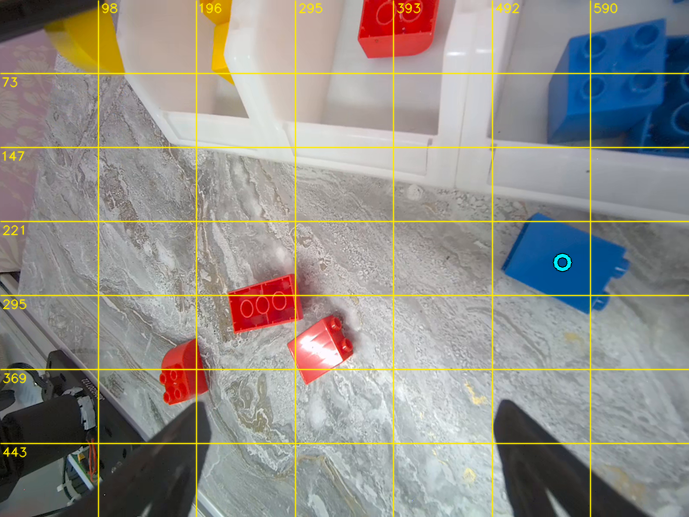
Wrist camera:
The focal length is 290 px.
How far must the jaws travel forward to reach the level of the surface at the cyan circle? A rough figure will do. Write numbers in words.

Six centimetres.

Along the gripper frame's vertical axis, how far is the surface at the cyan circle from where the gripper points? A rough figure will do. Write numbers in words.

Two centimetres up.

